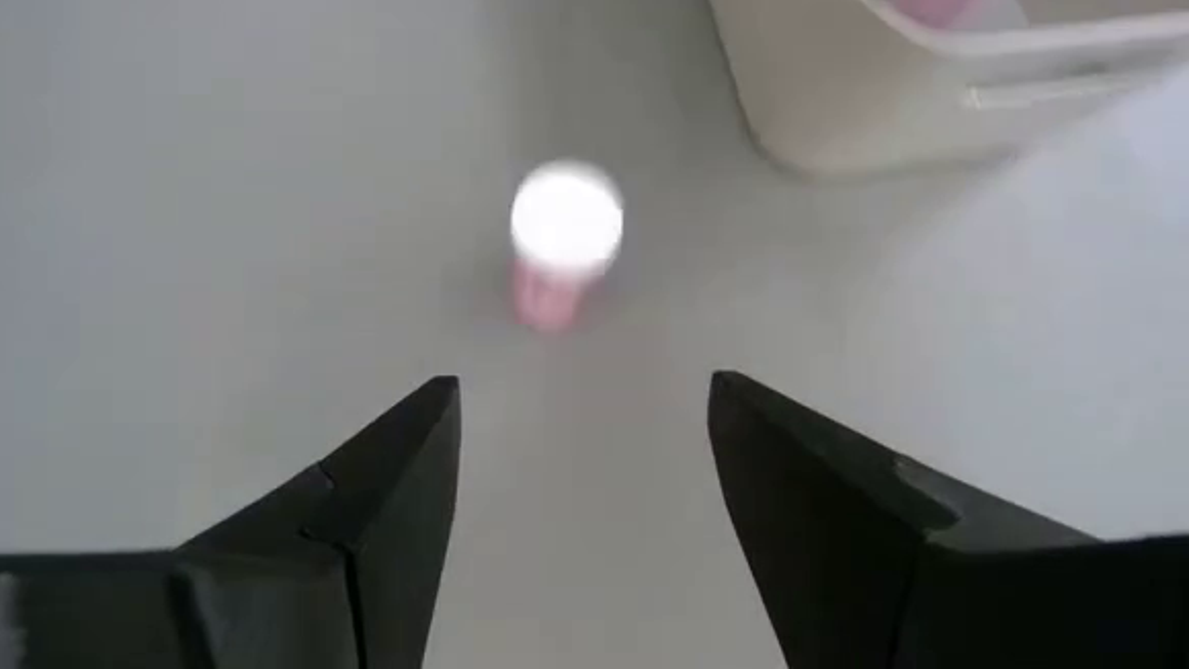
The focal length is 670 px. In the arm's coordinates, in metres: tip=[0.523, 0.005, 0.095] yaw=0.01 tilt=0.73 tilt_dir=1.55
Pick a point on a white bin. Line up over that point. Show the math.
White bin: at (909, 72)
Spot straight below the gripper: (560, 471)
Offset right in the image ≈ 0.082 m
Offset up in the image ≈ 0.086 m
Image right, in the arm's axes = (cos(yaw), sin(yaw)) = (cos(0.01), sin(0.01)) = (1.000, 0.010)
Image up, in the arm's axes = (-sin(yaw), cos(yaw)) = (-0.010, 1.000)
Move = offset right × image right + offset up × image up = 0.082 × (1.000, 0.010) + 0.086 × (-0.010, 1.000) = (0.081, 0.087) m
Goal = tip + move = (0.523, 0.005) + (0.081, 0.087) = (0.604, 0.092) m
Distance to move = √(0.081² + 0.087²) = 0.119 m
Lined up before the move (within 0.02 m)? 0.119 ≥ 0.02, so no
